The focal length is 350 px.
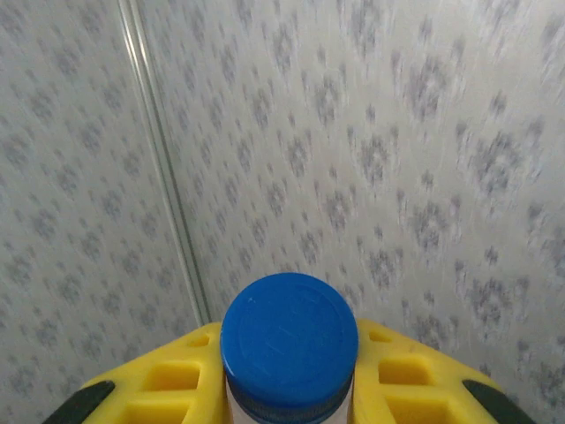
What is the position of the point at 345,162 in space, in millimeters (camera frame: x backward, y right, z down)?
(-392, 70, -56)

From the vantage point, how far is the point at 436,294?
35.7 centimetres

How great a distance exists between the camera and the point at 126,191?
682 mm

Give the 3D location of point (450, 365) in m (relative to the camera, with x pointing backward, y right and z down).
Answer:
(-0.067, 0.033, 0.030)

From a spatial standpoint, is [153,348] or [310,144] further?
[153,348]

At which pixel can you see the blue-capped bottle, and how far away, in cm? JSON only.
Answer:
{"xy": [289, 343], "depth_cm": 6.8}

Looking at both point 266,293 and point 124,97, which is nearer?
point 266,293

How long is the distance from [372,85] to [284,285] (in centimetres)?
30.9

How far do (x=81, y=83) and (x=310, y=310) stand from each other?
69.2 cm

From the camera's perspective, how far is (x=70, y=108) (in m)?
0.600

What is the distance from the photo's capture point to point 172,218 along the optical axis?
748mm

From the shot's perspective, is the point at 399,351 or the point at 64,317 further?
the point at 64,317

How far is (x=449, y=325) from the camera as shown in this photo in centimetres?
35.8

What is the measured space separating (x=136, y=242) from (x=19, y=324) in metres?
0.235

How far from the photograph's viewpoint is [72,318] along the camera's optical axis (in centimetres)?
65.0

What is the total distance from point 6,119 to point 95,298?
349 mm

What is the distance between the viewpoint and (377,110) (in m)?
0.342

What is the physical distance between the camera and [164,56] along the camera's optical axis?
0.615 meters
